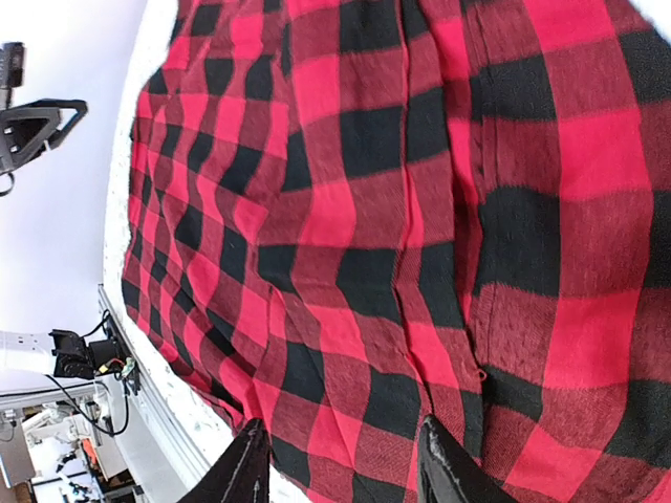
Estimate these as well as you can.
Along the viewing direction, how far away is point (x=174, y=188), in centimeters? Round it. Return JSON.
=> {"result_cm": 37}
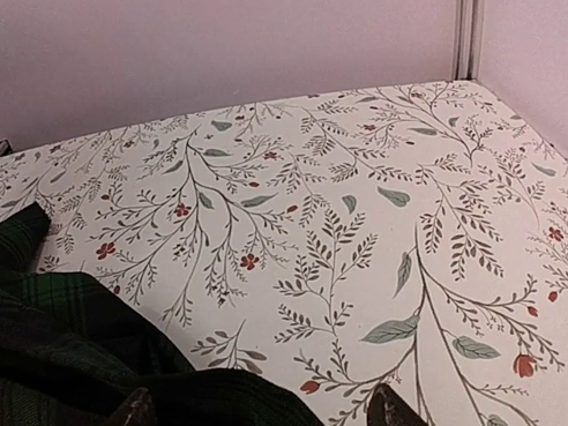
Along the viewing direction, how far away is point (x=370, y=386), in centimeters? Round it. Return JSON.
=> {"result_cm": 20}
